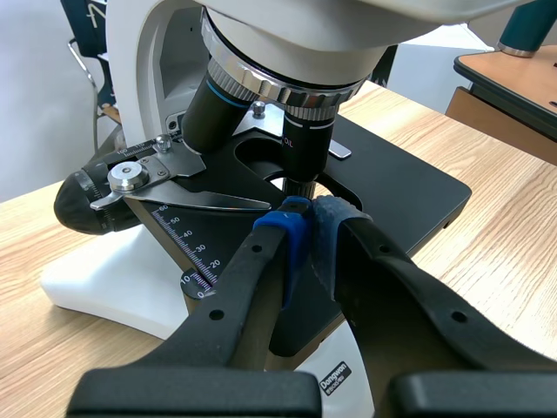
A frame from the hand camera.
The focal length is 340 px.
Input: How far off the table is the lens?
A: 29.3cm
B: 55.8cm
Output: A
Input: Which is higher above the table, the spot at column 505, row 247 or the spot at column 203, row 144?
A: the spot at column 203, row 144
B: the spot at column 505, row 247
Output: A
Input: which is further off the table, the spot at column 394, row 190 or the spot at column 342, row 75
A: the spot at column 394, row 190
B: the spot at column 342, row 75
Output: B
